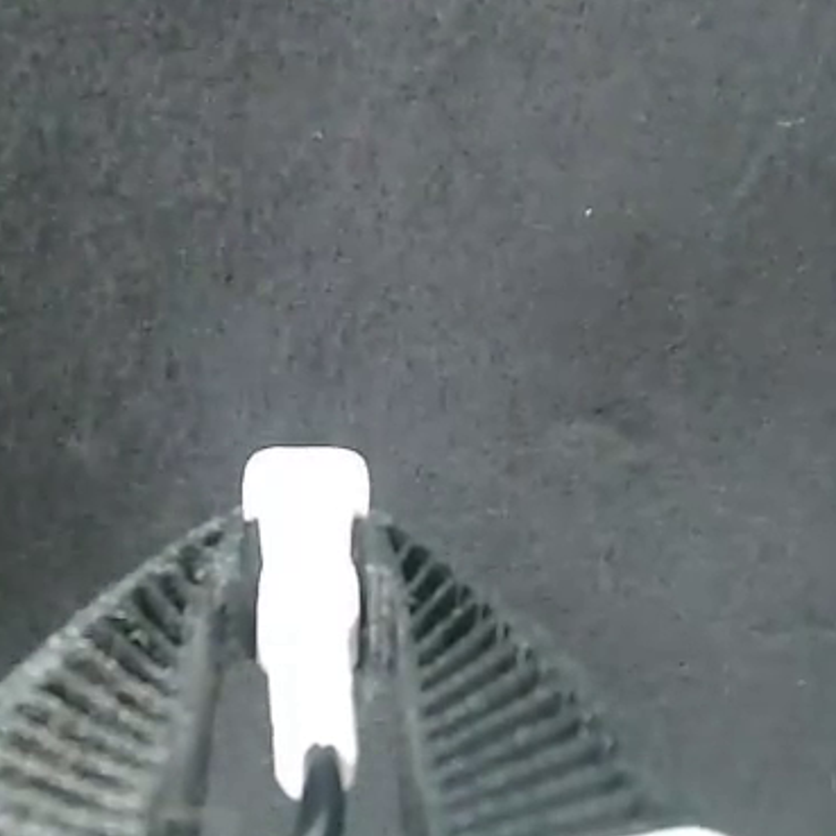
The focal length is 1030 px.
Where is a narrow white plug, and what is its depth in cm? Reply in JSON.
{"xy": [309, 599], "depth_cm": 12.1}
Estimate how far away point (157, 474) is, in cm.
20.3
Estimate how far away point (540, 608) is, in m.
0.207
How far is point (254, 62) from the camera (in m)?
0.183
